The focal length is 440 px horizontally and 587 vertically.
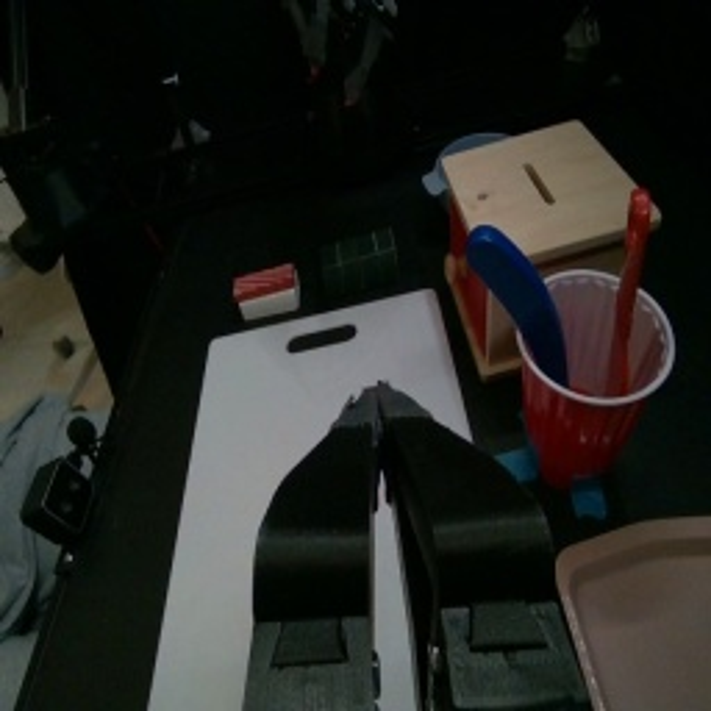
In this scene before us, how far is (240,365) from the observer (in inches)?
19.36

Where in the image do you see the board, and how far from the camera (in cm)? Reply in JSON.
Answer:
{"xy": [251, 451], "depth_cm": 42.0}

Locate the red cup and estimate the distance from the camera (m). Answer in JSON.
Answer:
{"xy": [595, 370], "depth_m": 0.347}

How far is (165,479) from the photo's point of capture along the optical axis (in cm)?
42.0

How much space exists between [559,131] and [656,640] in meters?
0.351

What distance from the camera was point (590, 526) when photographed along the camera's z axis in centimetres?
33.0

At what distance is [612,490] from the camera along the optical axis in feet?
1.129

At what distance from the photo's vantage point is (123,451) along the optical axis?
0.450 meters

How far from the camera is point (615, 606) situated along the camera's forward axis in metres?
0.297

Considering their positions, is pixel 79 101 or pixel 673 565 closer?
pixel 673 565

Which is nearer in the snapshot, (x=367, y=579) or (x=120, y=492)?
(x=367, y=579)

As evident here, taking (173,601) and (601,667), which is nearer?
(601,667)

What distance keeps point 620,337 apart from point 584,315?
6.5 cm

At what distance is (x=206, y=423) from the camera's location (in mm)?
450

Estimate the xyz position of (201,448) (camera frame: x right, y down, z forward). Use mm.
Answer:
(-156, 71, 432)

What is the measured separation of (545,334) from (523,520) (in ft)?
0.790

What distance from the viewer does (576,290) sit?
0.328 meters

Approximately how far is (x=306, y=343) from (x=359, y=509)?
0.419m

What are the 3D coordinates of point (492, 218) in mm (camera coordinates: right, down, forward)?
(118, -89, 381)
